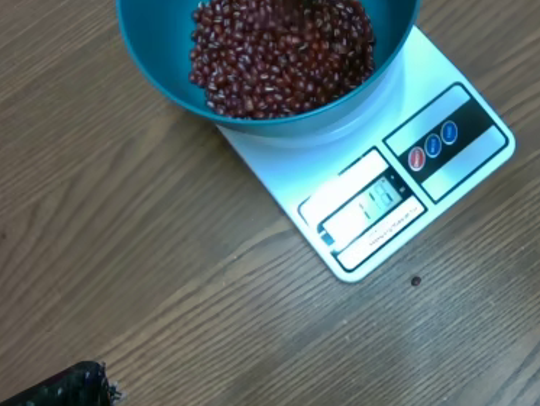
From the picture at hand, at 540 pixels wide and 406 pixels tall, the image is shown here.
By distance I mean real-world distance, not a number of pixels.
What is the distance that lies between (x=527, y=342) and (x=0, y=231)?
376 mm

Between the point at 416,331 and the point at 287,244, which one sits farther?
the point at 287,244

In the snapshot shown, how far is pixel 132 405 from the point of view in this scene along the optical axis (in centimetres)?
32.0

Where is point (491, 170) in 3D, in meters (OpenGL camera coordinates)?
(0.147, 0.022, -0.295)

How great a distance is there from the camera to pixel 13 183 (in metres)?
0.380

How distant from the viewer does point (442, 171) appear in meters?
0.299

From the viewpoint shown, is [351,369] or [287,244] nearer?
[351,369]

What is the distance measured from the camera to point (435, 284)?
297 mm

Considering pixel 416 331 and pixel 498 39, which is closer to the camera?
pixel 416 331

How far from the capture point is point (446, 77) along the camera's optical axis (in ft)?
1.013

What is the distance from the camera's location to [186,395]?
0.314 meters

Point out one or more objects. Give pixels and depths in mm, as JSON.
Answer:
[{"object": "white scale", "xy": [381, 208], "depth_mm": 301}]

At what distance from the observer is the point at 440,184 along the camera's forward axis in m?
0.298

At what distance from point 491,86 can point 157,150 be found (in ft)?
0.813

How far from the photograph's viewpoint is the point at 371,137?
1.013ft

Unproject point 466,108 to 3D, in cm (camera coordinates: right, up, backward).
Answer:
(13.2, 6.4, -30.3)

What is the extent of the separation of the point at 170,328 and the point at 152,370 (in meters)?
0.029

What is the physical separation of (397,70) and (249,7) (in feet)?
0.344
